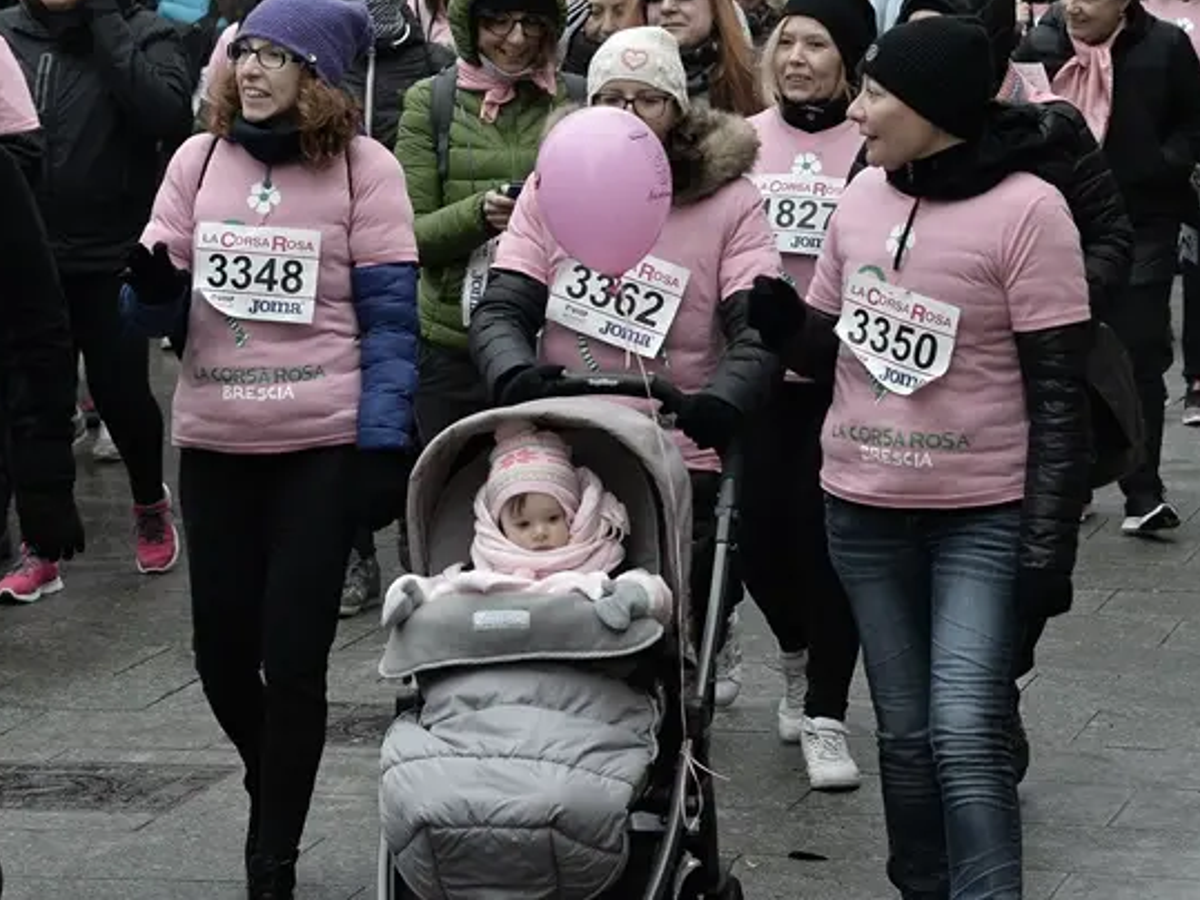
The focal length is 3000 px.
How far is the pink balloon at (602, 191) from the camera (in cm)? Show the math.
Edge pixels: (604, 105), (604, 276)
True size ≈ 34.8 cm
Apparent size = 276 - 105 = 171 px
Depth = focal length * true size / apparent size = 3000 * 34.8 / 171 = 610.5 cm
